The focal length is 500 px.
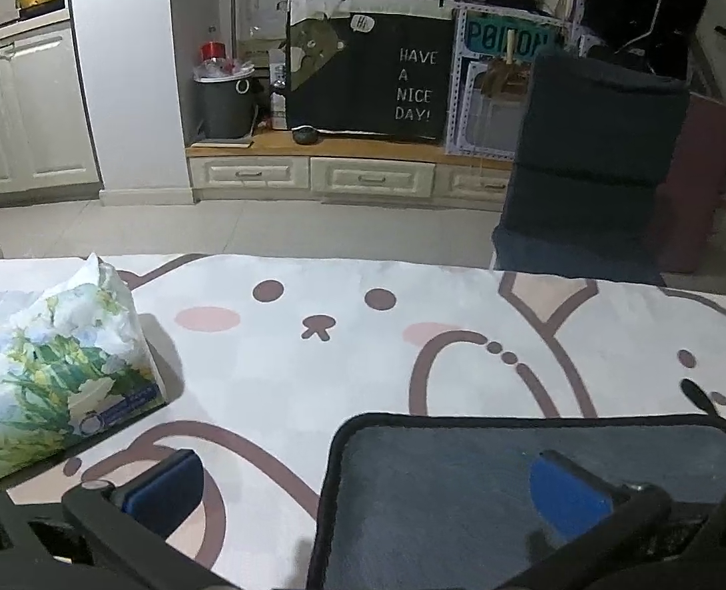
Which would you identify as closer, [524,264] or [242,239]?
[524,264]

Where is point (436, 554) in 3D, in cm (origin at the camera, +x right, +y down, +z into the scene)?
(3.6, 12.6, 21.8)

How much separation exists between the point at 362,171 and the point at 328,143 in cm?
17.8

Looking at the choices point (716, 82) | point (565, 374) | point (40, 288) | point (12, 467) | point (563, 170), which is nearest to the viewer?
point (12, 467)

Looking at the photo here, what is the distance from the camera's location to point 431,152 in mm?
1890

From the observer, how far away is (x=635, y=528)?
73 mm

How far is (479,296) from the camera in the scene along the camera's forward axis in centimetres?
39.2

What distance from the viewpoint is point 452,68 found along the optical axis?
168.7 centimetres

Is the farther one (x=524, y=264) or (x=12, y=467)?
(x=524, y=264)

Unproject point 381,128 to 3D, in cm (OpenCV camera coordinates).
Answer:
(7.3, -65.4, 187.4)

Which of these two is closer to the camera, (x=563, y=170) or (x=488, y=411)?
(x=488, y=411)

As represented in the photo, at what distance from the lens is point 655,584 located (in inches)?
2.08

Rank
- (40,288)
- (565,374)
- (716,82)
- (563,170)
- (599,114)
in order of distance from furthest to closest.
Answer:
(716,82) > (563,170) > (599,114) > (40,288) > (565,374)

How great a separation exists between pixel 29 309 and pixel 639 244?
1.19 meters

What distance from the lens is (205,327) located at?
35.3 centimetres

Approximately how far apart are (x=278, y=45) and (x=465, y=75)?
844 millimetres

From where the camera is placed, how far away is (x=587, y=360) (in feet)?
1.12

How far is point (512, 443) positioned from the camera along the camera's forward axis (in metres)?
0.28

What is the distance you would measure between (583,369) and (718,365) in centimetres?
14.1

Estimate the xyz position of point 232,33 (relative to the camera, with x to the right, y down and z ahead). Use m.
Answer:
(-0.568, -1.163, 1.928)

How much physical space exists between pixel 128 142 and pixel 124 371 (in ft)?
6.25

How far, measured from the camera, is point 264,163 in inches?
74.52

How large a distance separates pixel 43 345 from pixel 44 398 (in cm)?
3.0
